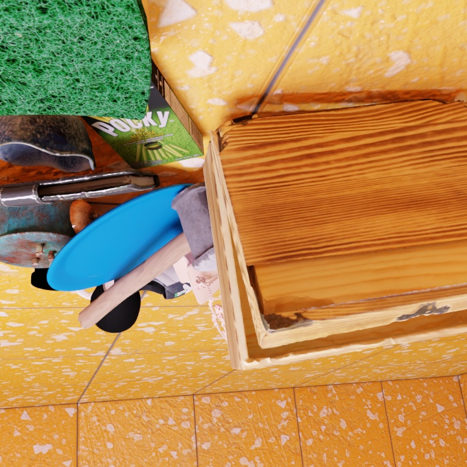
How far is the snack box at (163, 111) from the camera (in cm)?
57.6
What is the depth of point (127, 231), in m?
0.743
